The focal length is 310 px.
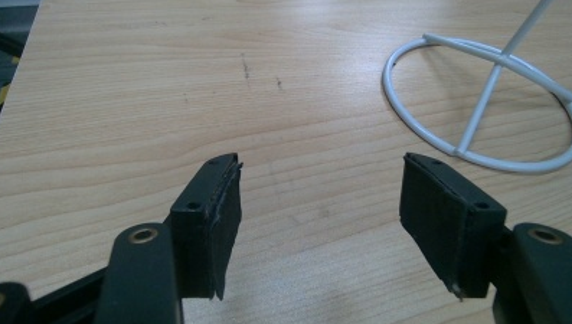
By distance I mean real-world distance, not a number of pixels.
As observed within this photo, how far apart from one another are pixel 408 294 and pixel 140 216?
0.13 m

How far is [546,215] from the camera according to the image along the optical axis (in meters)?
0.17

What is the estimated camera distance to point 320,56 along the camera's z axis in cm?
24.0

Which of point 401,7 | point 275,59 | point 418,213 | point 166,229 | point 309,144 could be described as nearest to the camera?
point 166,229

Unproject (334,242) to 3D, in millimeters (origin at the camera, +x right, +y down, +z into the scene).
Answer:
(24, 39, 151)

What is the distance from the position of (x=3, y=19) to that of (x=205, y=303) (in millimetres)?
1749

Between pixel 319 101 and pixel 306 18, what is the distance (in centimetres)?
10.6

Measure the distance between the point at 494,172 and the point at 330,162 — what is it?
9.8 centimetres

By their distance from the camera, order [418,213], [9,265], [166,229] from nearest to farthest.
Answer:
[166,229], [418,213], [9,265]

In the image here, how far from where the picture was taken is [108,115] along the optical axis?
19.0cm

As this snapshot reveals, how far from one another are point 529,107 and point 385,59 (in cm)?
10.8

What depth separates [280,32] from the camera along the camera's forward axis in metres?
0.26

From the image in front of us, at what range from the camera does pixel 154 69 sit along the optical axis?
218 millimetres

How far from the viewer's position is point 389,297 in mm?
138

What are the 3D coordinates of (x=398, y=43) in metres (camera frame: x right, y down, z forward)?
(0.094, -0.099, 0.258)

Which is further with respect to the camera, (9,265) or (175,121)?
(175,121)

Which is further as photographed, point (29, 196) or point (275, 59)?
point (275, 59)

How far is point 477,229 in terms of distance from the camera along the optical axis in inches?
2.73

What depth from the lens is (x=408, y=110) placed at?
8.32 inches

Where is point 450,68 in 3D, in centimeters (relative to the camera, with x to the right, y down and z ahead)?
(12.9, -7.3, 24.2)

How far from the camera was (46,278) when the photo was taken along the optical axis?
134 mm

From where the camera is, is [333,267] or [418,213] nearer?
[418,213]

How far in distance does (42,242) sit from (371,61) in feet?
0.76
